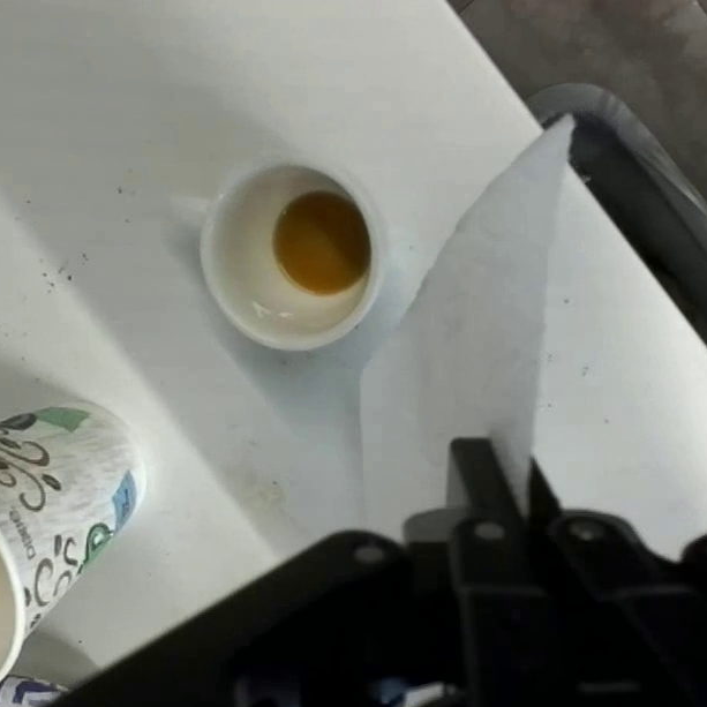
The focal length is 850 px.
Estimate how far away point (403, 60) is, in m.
0.293
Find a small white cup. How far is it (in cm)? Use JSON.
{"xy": [293, 318], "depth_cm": 29.8}
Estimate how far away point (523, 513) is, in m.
0.138
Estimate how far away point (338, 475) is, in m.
0.342
